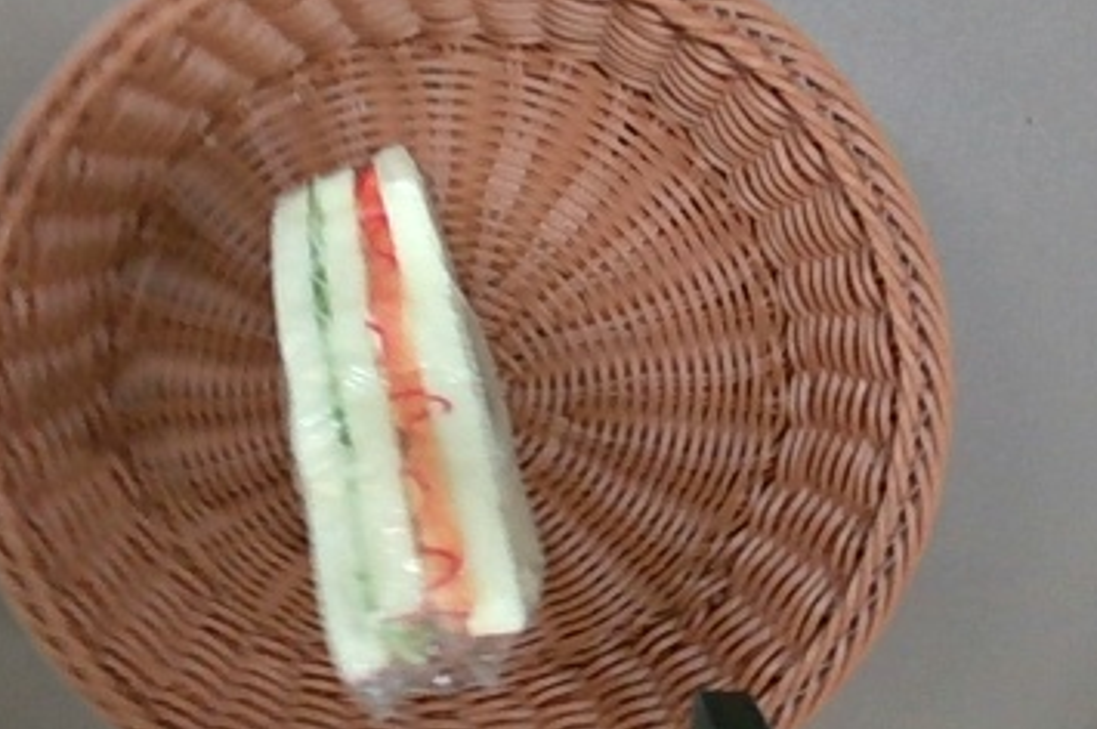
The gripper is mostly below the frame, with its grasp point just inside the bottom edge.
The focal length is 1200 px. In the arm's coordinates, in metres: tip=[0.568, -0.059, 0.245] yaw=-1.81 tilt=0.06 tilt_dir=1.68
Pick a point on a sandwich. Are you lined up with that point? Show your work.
Sandwich: pixel (400, 430)
Spot straight below the gripper: (417, 425)
Offset right in the image: about -0.004 m
Offset up in the image: about -0.002 m
Image right, in the arm's axes = (cos(yaw), sin(yaw)) = (cos(-1.81), sin(-1.81)) = (-0.237, -0.972)
Image up, in the arm's axes = (-sin(yaw), cos(yaw)) = (0.972, -0.237)
Move = offset right * image right + offset up * image up = -0.004 * (-0.237, -0.972) + (-0.002) * (0.972, -0.237) = (-0.001, 0.004) m
Target = tip + move = (0.568, -0.059) + (-0.001, 0.004) = (0.567, -0.055) m
Distance to move = sqrt((-0.001)^2 + 0.004^2) = 0.004 m
Lined up (within 0.02 m)? 0.004 < 0.02, so yes
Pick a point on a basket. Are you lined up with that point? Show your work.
Basket: pixel (675, 372)
Spot straight below the gripper: (417, 425)
Offset right in the image: about 0.078 m
Offset up in the image: about -0.006 m (measured parallel to the ground, though from here the point appears above the landing spot)
Image right, in the arm's axes = (cos(yaw), sin(yaw)) = (cos(-1.81), sin(-1.81)) = (-0.237, -0.972)
Image up, in the arm's axes = (-sin(yaw), cos(yaw)) = (0.972, -0.237)
Move = offset right * image right + offset up * image up = 0.078 * (-0.237, -0.972) + (-0.006) * (0.972, -0.237) = (-0.024, -0.074) m
Target = tip + move = (0.568, -0.059) + (-0.024, -0.074) = (0.544, -0.133) m
Distance to move = sqrt((-0.024)^2 + (-0.074)^2) = 0.078 m
Lined up (within 0.02 m)? 0.078 >= 0.02, so no
